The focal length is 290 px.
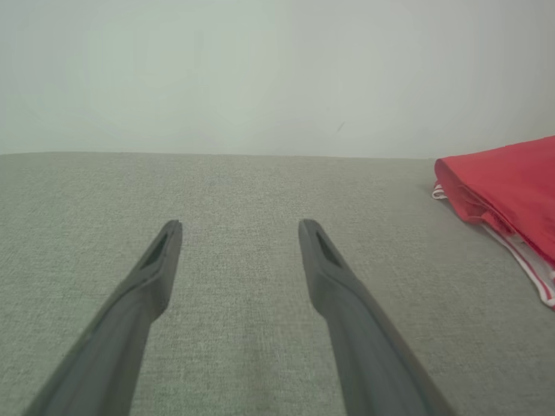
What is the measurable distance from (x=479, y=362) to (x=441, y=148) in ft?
1.89

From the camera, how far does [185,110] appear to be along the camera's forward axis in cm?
52.5

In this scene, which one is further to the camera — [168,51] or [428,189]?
[168,51]

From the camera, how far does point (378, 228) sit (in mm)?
278

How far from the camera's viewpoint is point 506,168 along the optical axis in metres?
0.32

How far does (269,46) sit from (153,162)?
29.4 cm

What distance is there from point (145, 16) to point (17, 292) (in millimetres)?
455

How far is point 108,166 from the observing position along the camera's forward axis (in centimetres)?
34.0

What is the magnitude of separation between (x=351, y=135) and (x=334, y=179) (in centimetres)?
28.7

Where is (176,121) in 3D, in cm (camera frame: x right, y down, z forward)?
(-18.8, -16.2, 53.1)

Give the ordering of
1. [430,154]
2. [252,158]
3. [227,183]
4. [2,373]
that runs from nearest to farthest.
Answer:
[2,373] → [227,183] → [252,158] → [430,154]

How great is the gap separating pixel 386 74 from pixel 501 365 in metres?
0.51

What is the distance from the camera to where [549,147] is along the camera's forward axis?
0.32 metres

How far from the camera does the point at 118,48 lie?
1.490 feet

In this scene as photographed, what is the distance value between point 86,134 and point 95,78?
105 mm

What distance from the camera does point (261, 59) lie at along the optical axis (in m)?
0.51

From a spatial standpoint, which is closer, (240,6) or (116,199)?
(116,199)

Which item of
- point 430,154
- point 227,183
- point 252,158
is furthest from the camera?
point 430,154

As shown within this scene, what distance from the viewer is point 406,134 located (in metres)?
0.63

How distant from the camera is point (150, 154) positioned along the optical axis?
388mm

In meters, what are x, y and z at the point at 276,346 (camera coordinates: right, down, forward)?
(0.000, 0.081, 0.169)

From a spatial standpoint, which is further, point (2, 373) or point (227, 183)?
point (227, 183)

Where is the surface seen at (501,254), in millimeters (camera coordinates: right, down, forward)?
(191, 40, 268)
